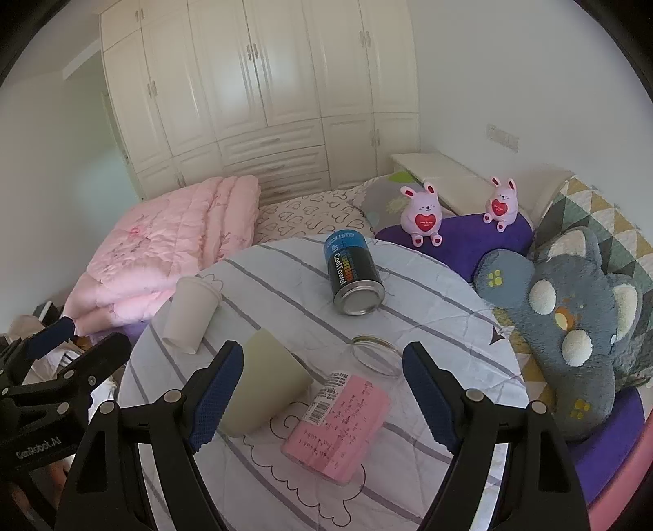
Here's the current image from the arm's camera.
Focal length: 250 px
which one closer to camera, point (521, 371) or point (398, 204)? Answer in JSON.
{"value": "point (521, 371)"}
I need the depth offset of point (263, 160) relative to point (304, 420), please. Measure in inches. Answer in JSON.
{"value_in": 61.3}
what is distance between point (304, 420) and point (263, 160)
Measure in inches. Answer in JSON.
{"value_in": 75.5}
